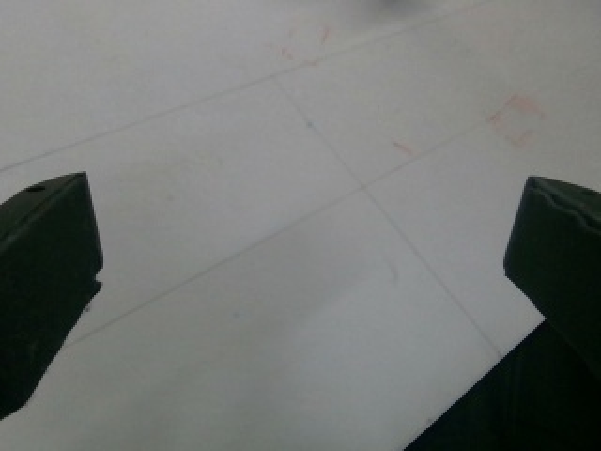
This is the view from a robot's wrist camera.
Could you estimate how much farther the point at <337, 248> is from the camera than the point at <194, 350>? 38 mm
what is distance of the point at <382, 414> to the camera 174 mm
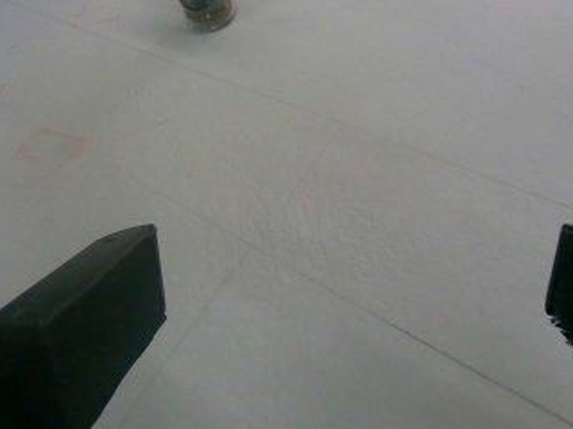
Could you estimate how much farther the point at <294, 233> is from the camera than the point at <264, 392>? 35 mm
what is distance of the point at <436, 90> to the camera 232 mm
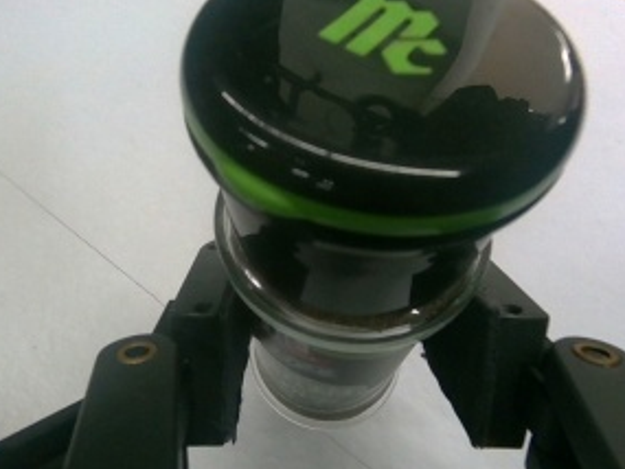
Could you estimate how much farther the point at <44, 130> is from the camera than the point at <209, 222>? 37 mm
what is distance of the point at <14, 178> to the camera 228 mm
